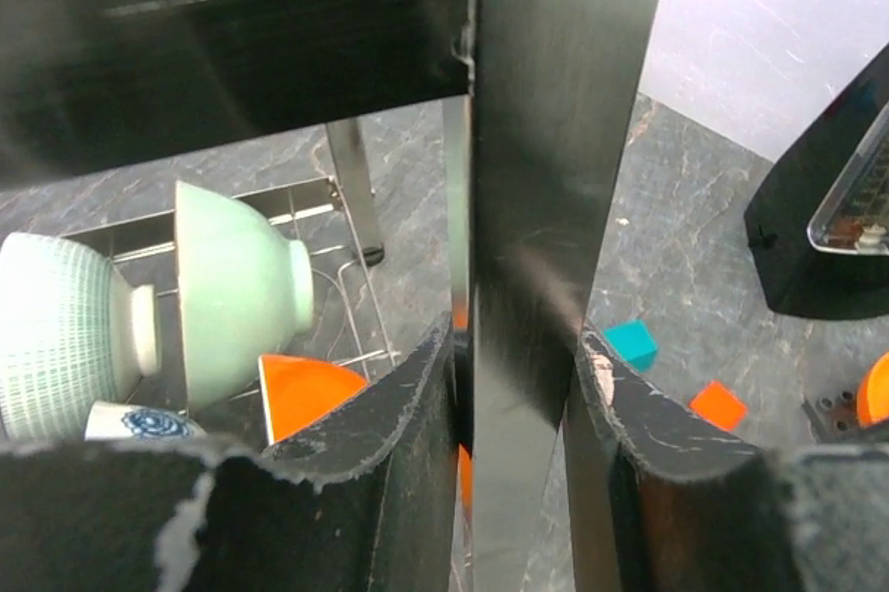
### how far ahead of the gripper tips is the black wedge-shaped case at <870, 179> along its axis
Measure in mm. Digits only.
189

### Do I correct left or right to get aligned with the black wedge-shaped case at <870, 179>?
right

